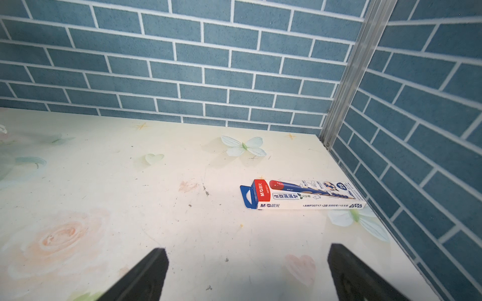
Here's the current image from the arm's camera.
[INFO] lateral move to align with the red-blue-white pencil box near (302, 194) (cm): right by 10
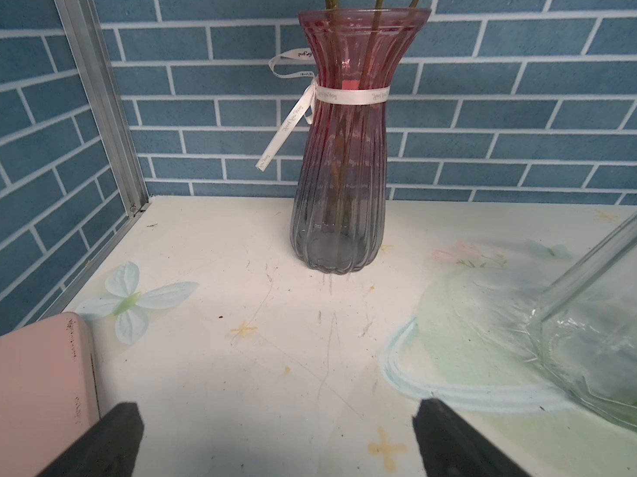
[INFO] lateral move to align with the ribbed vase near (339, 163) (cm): right by 6
